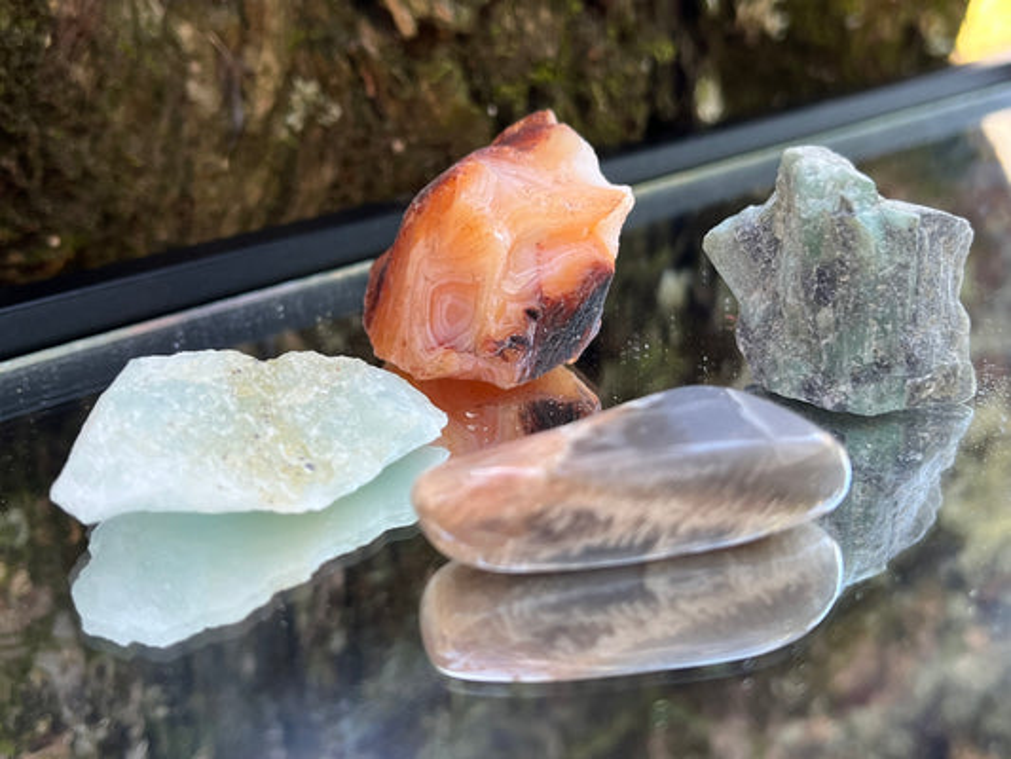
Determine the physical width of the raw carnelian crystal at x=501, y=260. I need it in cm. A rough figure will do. 3cm
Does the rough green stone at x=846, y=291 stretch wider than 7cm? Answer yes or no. No
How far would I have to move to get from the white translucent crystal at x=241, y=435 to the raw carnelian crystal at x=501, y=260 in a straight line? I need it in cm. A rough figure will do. 4cm
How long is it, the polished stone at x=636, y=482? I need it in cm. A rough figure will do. 4cm
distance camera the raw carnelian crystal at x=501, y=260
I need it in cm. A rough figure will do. 21cm
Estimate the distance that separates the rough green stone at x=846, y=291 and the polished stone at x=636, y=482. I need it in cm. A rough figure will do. 4cm
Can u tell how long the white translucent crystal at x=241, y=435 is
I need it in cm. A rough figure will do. 4cm
